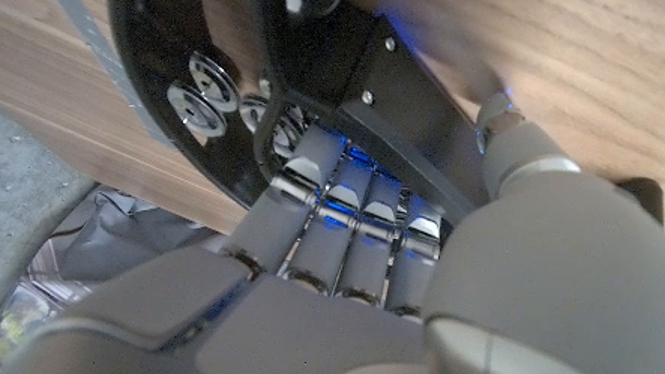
Q1. Between the spot at column 21, row 254 and the spot at column 637, row 179, what's the distance?
A. 288.7 cm B. 68.0 cm C. 140.1 cm D. 595.0 cm
A1. B. 68.0 cm

Q2. Estimate the real-world distance between the spot at column 515, row 2 and the spot at column 608, row 60.
A. 3.7 cm B. 2.2 cm
A2. A. 3.7 cm

Q3. Which one is deeper in the image, the spot at column 637, row 179 or the spot at column 608, row 60?
A. the spot at column 637, row 179 B. the spot at column 608, row 60
A3. A. the spot at column 637, row 179

Q4. Farther one, the spot at column 21, row 254 or the spot at column 515, row 2?
A. the spot at column 21, row 254 B. the spot at column 515, row 2
A4. A. the spot at column 21, row 254

Q5. Tell me if the spot at column 221, row 227 is farther away than the spot at column 338, row 24.
A. Yes B. No
A5. A. Yes

Q6. Estimate how far the spot at column 578, row 134 lies from the spot at column 338, row 24 in the physical scene.
A. 10.5 cm B. 18.1 cm
A6. A. 10.5 cm

Q7. how far away is the spot at column 578, row 134 from the camera in this shot
A. 27.6 cm B. 12.7 cm
A7. B. 12.7 cm

